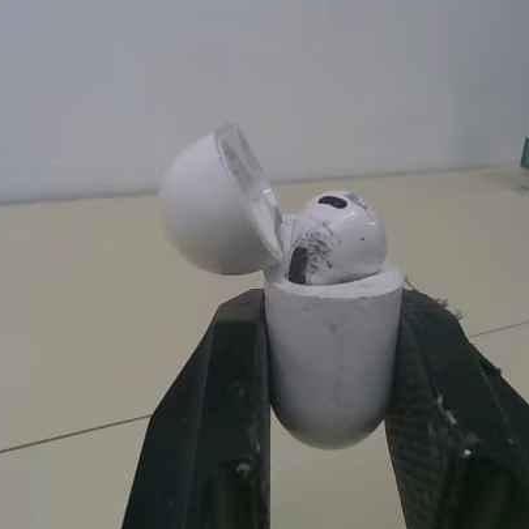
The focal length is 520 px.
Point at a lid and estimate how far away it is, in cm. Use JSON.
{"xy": [210, 203], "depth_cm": 6.7}
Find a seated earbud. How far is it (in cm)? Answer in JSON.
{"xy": [337, 238], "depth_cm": 7.3}
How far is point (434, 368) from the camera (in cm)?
6.7
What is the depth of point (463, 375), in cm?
6.6
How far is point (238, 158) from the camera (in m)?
0.072
